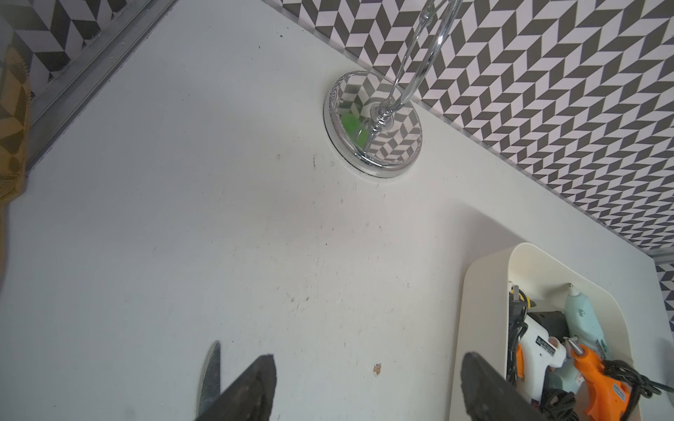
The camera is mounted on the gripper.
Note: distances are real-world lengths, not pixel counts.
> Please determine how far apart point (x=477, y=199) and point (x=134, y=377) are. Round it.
roughly 49 centimeters
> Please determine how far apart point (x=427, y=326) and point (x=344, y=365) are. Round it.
roughly 12 centimeters
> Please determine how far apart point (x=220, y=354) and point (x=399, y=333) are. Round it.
roughly 19 centimeters
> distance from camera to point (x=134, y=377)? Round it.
roughly 18 centimeters
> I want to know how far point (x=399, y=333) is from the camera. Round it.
roughly 28 centimeters
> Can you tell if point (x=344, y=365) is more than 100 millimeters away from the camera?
yes
